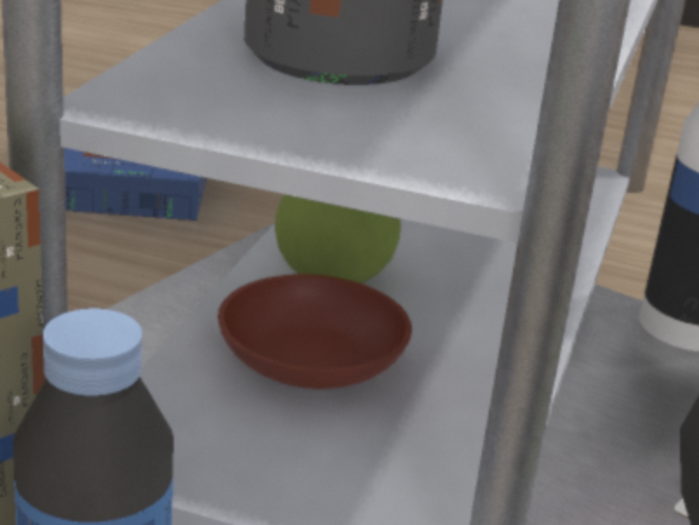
How far does the bowl at pixel (x=313, y=329) lie from the point of view of this shot? Answer in a sentence. -> The range from the camera to the bowl at pixel (x=313, y=329) is 632 mm.
what depth is the spot at pixel (x=519, y=376) at
Answer in a sentence. -> Along the camera's viewing axis, the spot at pixel (x=519, y=376) is 420 mm out.
Answer this for the image: the spot at pixel (x=19, y=463) closer to the camera than the spot at pixel (x=75, y=59)? -> Yes.
Is the spot at pixel (x=112, y=28) less than 500 mm out from the lens? -> No.
Which is the far one, the spot at pixel (x=261, y=211) or the spot at pixel (x=108, y=400)? Answer in a sentence. -> In terms of distance to the camera, between the spot at pixel (x=261, y=211) and the spot at pixel (x=108, y=400) the larger belongs to the spot at pixel (x=261, y=211).
Could you estimate how far the spot at pixel (x=317, y=134) is from the camera? Answer in a sentence. -> Seen from the camera, the spot at pixel (x=317, y=134) lies at a depth of 453 mm.
